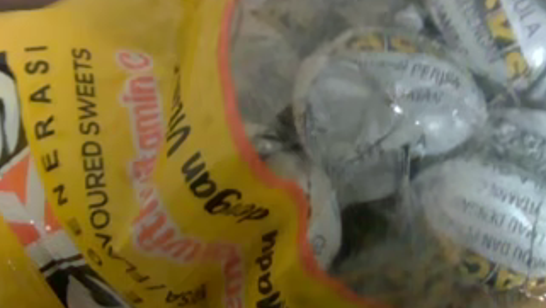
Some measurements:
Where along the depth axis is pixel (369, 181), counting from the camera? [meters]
0.087 meters
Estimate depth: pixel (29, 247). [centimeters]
9.1 centimeters
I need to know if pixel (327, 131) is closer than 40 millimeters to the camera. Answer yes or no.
No
